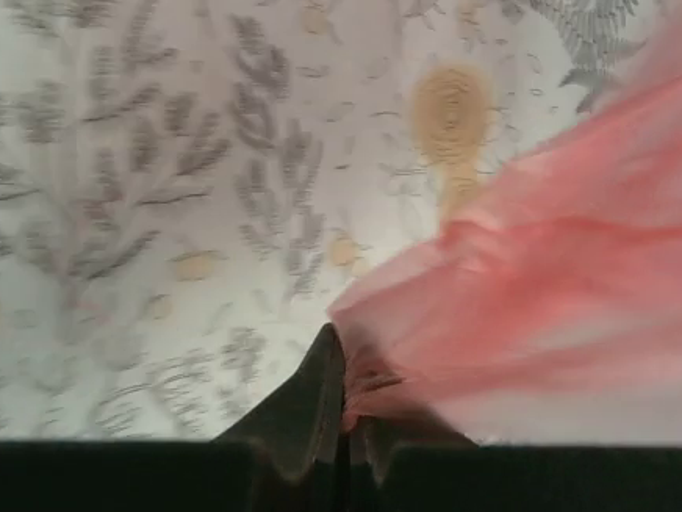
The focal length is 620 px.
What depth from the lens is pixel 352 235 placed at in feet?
0.832

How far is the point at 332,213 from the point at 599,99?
171mm

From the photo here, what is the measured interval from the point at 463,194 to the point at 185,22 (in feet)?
0.466

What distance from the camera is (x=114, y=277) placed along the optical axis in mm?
207

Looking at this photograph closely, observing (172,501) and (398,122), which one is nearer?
(172,501)

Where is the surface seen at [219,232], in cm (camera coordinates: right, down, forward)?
(-4.4, -0.8, 22.3)

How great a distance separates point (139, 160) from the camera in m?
0.204

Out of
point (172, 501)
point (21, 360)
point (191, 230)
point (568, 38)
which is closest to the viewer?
point (172, 501)

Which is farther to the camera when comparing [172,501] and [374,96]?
[374,96]

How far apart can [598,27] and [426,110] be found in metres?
0.119

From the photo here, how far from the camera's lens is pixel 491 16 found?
0.271m

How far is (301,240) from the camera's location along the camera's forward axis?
0.241 m

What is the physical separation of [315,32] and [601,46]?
0.169 m

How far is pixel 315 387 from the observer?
102mm

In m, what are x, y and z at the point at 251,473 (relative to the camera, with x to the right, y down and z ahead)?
(-0.005, 0.013, 0.036)

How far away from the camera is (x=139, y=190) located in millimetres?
205

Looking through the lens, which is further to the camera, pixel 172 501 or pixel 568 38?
pixel 568 38

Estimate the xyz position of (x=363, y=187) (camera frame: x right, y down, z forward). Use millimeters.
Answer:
(9, -28, 252)

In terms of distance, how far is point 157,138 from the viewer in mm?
205

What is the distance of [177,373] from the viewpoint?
225 millimetres

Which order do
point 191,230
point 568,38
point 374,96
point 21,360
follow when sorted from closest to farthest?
point 21,360 < point 191,230 < point 374,96 < point 568,38

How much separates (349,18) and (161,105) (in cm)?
8.1
